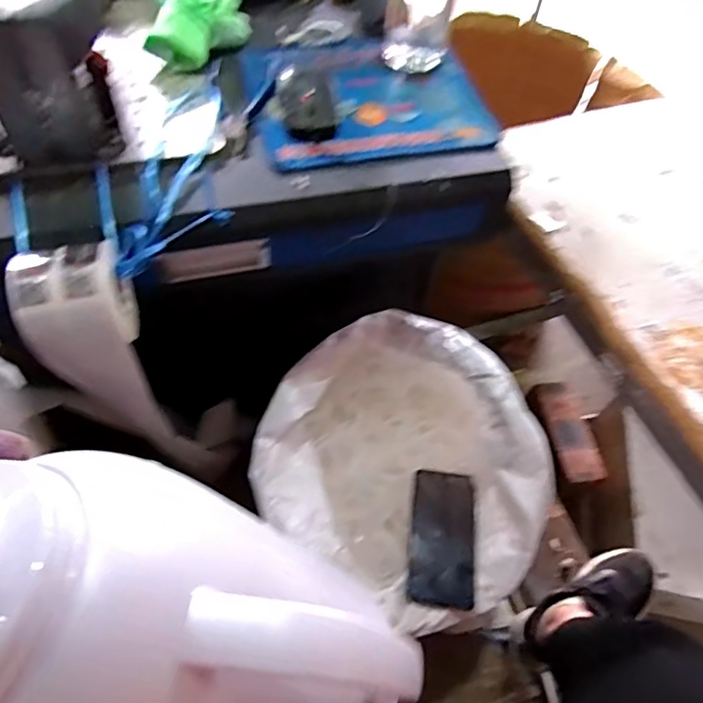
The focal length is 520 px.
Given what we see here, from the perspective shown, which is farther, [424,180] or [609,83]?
[609,83]

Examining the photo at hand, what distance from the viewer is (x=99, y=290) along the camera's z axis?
0.412 metres

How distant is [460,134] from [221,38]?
11.43 inches

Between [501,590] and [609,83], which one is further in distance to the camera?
[609,83]

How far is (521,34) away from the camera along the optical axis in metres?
1.190

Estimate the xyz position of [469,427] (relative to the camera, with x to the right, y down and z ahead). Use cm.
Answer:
(16.8, 10.8, 74.9)

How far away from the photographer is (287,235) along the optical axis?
20.55 inches

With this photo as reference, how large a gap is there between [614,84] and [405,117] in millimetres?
846

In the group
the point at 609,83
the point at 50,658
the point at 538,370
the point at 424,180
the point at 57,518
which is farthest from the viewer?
the point at 538,370

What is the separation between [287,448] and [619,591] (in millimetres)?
553

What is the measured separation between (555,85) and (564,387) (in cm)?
71.2

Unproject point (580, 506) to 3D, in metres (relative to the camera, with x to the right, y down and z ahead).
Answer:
(0.499, 0.338, 1.142)

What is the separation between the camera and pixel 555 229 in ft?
1.980

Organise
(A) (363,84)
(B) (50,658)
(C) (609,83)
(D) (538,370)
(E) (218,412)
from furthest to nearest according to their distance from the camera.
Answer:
1. (D) (538,370)
2. (C) (609,83)
3. (E) (218,412)
4. (A) (363,84)
5. (B) (50,658)

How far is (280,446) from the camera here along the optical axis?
0.670 m

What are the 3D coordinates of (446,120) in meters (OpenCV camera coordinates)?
(0.104, -0.254, 0.576)

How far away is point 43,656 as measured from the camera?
168 millimetres

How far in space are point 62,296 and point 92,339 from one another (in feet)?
0.139

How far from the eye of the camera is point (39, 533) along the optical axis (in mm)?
184

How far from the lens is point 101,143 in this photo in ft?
1.573

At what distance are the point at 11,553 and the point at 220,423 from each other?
0.829 m

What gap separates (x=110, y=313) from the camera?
42.3 centimetres
